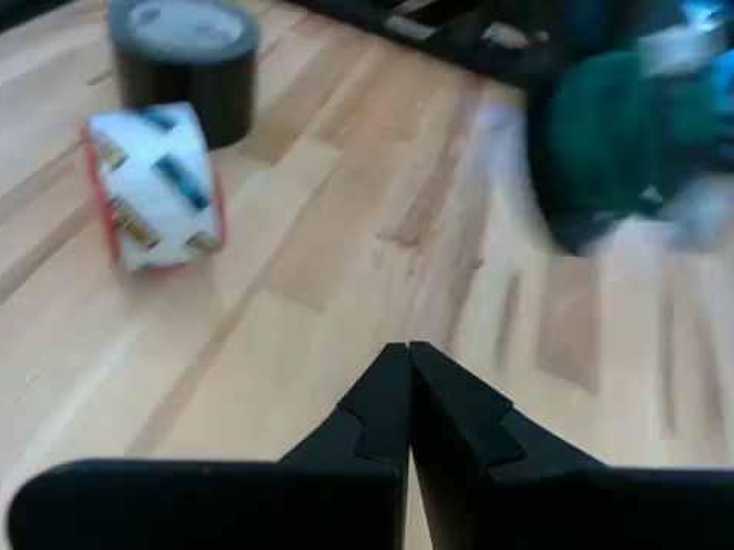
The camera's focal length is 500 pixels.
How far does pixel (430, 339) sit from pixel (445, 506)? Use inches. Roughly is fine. About 10 inches
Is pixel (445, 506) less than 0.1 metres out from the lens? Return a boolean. True
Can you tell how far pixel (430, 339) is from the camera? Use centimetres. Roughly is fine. About 31 centimetres
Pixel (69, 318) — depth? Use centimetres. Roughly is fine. About 26 centimetres
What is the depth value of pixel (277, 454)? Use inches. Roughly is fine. About 10 inches
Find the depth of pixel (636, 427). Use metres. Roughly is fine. About 0.31 metres
